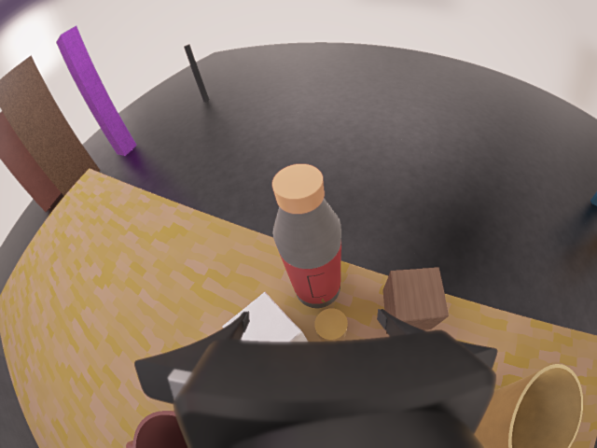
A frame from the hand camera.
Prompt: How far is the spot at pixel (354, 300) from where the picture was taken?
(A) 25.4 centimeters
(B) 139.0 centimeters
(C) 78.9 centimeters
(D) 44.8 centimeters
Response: A

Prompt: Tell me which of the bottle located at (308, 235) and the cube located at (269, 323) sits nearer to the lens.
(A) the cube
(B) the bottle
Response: B

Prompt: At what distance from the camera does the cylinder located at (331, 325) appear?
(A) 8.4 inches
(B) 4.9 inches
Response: A

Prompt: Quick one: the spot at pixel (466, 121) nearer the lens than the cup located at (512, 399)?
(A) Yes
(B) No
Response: B

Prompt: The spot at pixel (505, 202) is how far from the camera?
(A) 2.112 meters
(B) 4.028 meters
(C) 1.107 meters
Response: C

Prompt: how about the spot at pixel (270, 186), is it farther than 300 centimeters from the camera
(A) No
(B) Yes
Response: A

